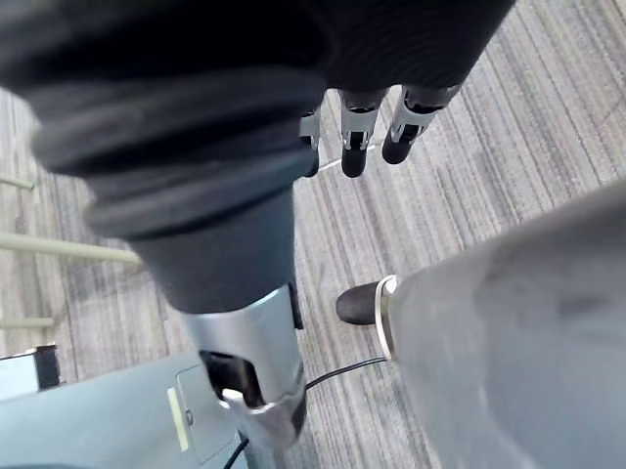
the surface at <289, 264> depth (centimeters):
6.1
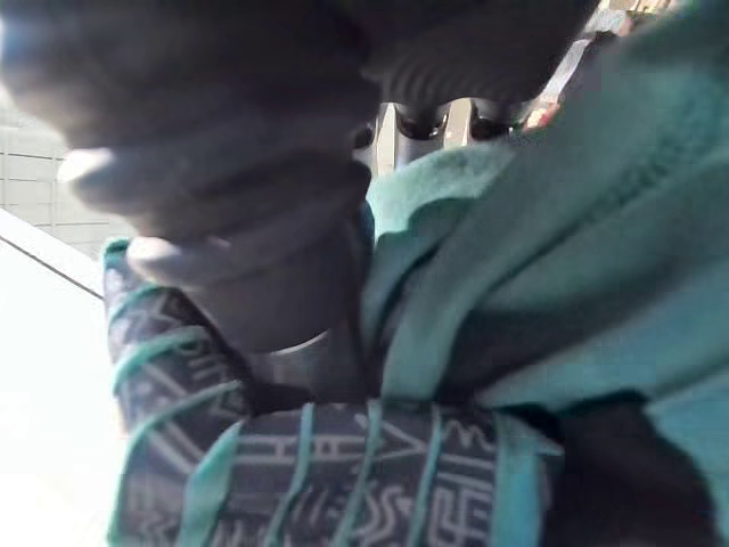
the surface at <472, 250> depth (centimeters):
6.5
